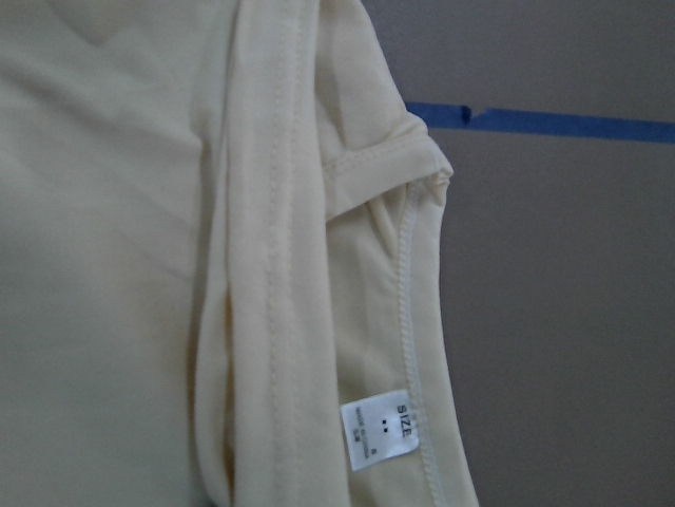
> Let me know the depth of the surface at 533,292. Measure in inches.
7.5 inches.
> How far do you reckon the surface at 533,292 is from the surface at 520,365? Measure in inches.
1.2 inches.
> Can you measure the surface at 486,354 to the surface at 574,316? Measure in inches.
1.7 inches.
